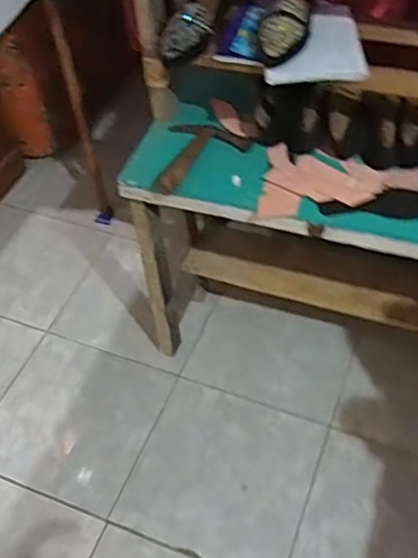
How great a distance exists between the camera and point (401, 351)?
1646 millimetres

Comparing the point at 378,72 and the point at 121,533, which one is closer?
the point at 378,72

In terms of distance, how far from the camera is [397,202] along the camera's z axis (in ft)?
3.714

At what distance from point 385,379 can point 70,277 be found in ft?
3.170

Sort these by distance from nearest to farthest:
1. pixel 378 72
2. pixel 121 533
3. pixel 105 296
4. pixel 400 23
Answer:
1. pixel 378 72
2. pixel 400 23
3. pixel 121 533
4. pixel 105 296

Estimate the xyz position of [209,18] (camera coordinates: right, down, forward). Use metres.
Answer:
(0.001, -0.449, 1.093)

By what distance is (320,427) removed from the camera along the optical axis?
156.4 cm

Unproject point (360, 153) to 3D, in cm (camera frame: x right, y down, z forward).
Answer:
(28.5, -23.7, 119.3)

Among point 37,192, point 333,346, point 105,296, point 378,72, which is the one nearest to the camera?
point 378,72

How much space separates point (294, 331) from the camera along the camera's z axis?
5.535ft

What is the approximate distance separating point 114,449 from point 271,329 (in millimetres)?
512

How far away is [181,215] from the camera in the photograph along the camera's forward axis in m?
1.574

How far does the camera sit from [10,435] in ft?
5.104

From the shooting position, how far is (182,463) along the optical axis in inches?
58.89

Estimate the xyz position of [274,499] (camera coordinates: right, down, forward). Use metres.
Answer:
(0.149, 0.503, 1.428)

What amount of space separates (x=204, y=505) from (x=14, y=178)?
4.373 ft

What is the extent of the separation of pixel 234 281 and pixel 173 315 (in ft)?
0.584

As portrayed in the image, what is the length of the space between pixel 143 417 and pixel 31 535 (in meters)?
0.379

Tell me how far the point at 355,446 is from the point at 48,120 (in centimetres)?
147.5

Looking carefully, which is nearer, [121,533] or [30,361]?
[121,533]

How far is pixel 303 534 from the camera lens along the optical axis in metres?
1.371

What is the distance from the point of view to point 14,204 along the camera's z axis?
6.968 ft

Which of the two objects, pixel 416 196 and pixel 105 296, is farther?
pixel 105 296
